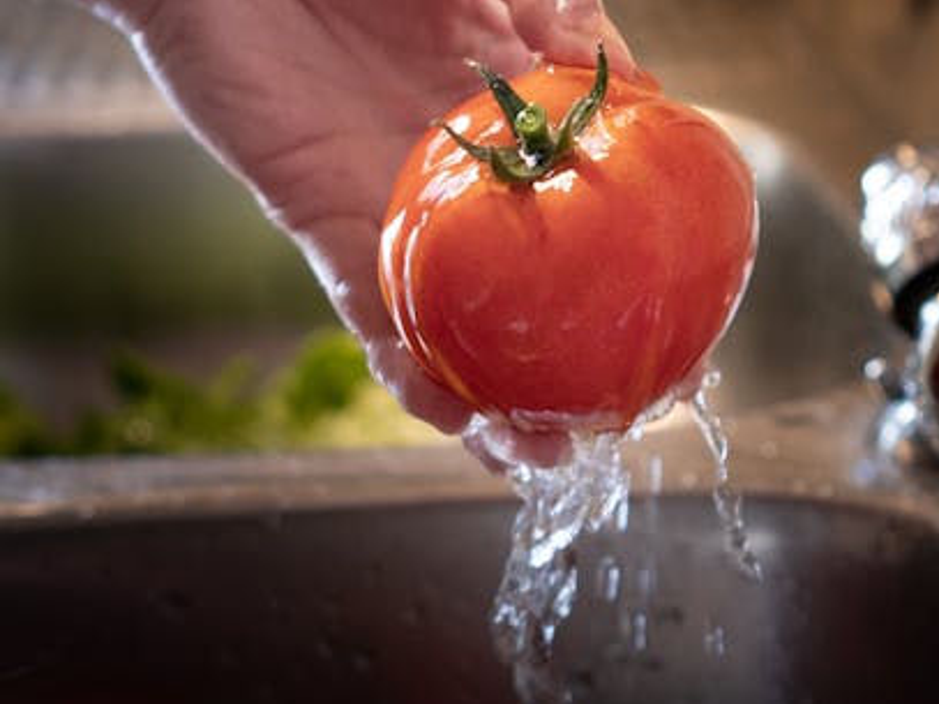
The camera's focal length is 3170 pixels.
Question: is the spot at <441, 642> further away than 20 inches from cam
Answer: yep

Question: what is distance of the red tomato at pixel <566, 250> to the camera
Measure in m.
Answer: Estimated at 0.650 metres.

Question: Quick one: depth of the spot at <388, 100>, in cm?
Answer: Roughly 82.2 centimetres from the viewpoint.

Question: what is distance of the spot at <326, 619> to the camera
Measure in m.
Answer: Approximately 0.845 metres.

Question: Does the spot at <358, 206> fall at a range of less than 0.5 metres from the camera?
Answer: nope

